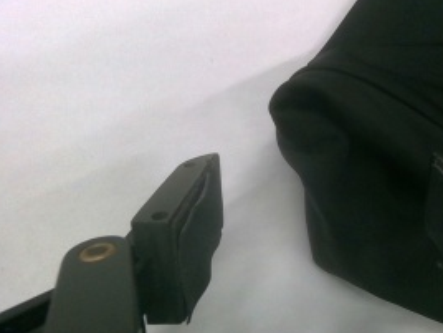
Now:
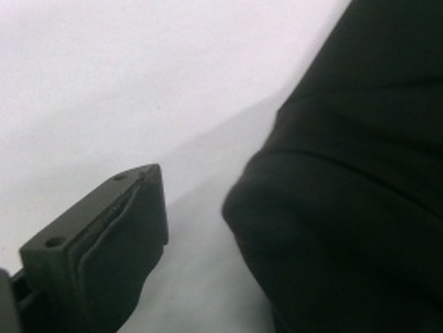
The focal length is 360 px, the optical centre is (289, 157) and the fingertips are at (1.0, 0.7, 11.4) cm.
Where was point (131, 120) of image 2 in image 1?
[190, 67]
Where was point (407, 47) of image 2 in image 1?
[415, 22]
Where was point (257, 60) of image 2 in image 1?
[290, 27]
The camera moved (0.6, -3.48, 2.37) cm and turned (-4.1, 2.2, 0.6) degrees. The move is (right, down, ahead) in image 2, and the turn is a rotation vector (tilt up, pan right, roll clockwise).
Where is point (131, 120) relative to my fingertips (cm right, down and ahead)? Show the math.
Same point in image 1: (190, 67)
Lens distortion: small
Without the rotation = (190, 67) rotated by (4.1, -2.2, -0.6) degrees = (172, 39)
Disparity in y = 39 - 120 = -81 px
Pixels from centre = 39 - 157 = -118 px
Depth = (focal length * move down - pixels from centre * move ahead) / disparity = (360 * (-3.48) - (-118) * 2.37) / (-81) = (-1252.8 - (-279.66)) / (-81) = -973.14 / (-81) = 12.0 cm
Right of the camera = (x - centre x) * depth / focal length = (131 - 289) * 12.0 / 360 = -5.3 cm
Down from the camera = (y - centre y) * depth / focal length = (120 - 157) * 12.0 / 360 = -1.2 cm
From the fingertips = (right, down, depth) - fingertips = (-5.3, -1.2, 12.0) - (1.0, 0.7, 11.4) = (-6.3, -1.9, 0.6) cm
If I closed now, would that point be between the fingertips? no
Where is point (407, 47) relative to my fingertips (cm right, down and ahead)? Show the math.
Same point in image 1: (415, 22)
Lens distortion: small
Without the rotation = (415, 22) rotated by (4.1, -2.2, -0.6) degrees = (402, -8)
Disparity in y = -8 - 47 = -55 px
Pixels from centre = -8 - 157 = -165 px
Depth = (focal length * move down - pixels from centre * move ahead) / disparity = (360 * (-3.48) - (-165) * 2.37) / (-55) = (-1252.8 - (-391.05)) / (-55) = -861.75 / (-55) = 15.7 cm
Right of the camera = (x - centre x) * depth / focal length = (407 - 289) * 15.7 / 360 = 5.1 cm
Down from the camera = (y - centre y) * depth / focal length = (47 - 157) * 15.7 / 360 = -4.8 cm
From the fingertips = (right, down, depth) - fingertips = (5.1, -4.8, 15.7) - (1.0, 0.7, 11.4) = (4.1, -5.5, 4.3) cm
If I closed now, would that point be between the fingertips? no
